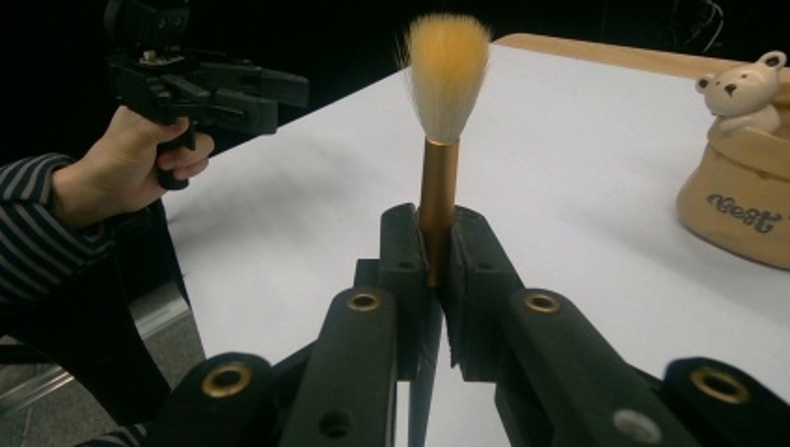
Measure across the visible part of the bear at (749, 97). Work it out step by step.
Real size ≈ 3.5 cm
Opposite edges: (737, 65), (762, 131)
Apparent size = sqrt((762 - 737)^2 + (131 - 65)^2) = 71 px
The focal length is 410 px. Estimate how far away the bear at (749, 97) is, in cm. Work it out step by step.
Distance from the camera = focal length * real size / apparent size = 410 * 3.5 / 71 = 20.2 cm
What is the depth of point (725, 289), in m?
0.221
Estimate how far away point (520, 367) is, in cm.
6.7
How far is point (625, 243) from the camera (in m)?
0.261
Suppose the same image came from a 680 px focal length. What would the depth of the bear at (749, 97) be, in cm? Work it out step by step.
Distance from the camera = focal length * real size / apparent size = 680 * 3.5 / 71 = 33.5 cm
